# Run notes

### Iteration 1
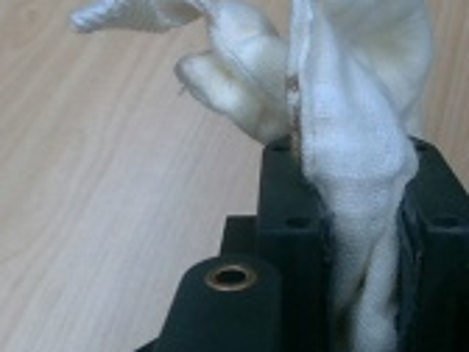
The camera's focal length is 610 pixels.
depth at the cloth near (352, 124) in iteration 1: 9.4 cm.

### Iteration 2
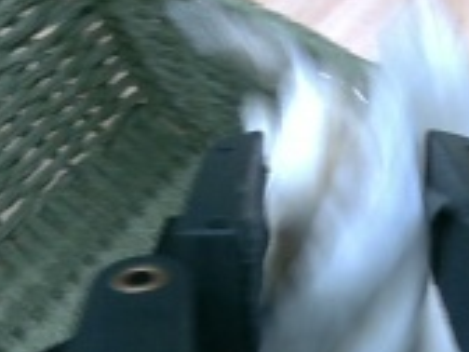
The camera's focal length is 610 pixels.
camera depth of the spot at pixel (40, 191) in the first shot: 29.7 cm.
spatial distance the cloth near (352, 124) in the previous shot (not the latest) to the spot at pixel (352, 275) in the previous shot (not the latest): 2.3 cm.
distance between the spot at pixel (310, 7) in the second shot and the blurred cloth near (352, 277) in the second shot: 24.1 cm.
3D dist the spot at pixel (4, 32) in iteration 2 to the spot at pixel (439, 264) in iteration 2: 17.6 cm.
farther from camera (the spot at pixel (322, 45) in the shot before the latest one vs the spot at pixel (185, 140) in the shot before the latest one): The spot at pixel (185, 140) in the shot before the latest one.
